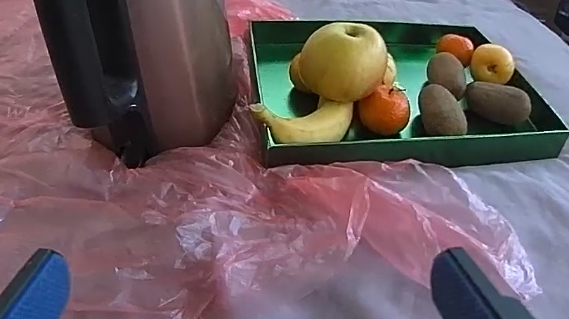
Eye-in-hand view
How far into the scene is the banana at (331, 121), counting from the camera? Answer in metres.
~0.340 m

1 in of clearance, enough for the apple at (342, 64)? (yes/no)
No

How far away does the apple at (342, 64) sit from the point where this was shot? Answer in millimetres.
~338 mm

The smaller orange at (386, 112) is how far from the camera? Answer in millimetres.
~356 mm

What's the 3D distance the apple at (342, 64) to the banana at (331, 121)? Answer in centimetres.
~4.6 cm

